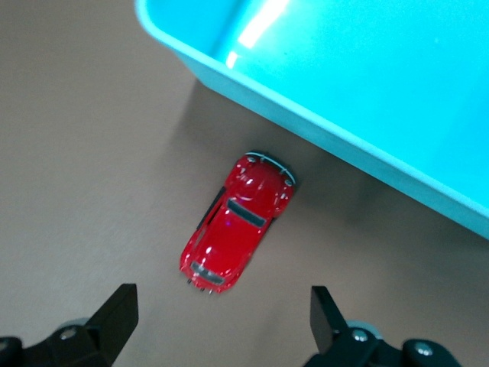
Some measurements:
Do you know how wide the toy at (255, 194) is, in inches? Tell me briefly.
The real-world width of the toy at (255, 194) is close to 1.7 inches.
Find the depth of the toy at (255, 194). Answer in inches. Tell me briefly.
The range from the camera to the toy at (255, 194) is 8.3 inches.
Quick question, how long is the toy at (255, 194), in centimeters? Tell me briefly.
The length of the toy at (255, 194) is about 11.3 centimeters.
